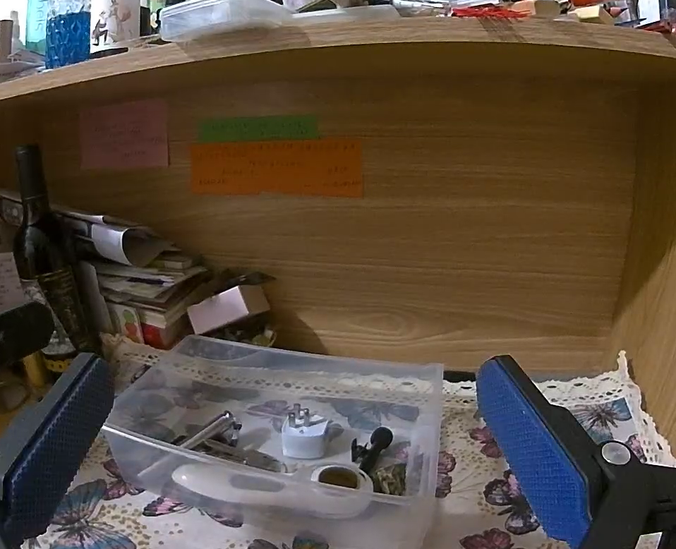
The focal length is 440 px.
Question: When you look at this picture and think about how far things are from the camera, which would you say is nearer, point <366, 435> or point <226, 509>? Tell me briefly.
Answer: That would be point <226, 509>.

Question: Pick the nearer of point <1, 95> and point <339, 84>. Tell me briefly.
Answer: Point <1, 95> is nearer the lens.

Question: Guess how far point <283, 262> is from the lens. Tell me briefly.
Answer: I'd say 51.1 centimetres.

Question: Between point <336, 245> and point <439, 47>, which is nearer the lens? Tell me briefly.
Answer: Point <439, 47> is closest.

